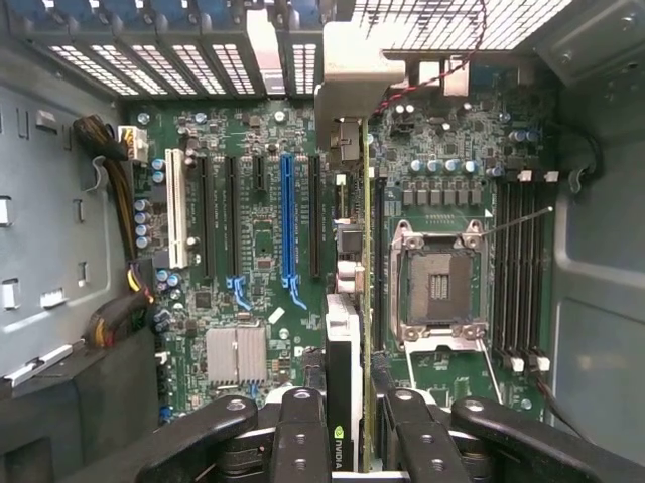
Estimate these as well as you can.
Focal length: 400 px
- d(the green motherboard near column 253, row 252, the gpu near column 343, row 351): 188 mm.
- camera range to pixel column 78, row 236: 237 mm.
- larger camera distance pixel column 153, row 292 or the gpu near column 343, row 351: Pixel column 153, row 292.
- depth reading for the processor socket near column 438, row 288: 308 mm.
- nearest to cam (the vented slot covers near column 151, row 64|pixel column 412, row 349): The vented slot covers near column 151, row 64.
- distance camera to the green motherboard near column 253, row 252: 302 mm.
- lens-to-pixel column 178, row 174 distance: 283 mm.
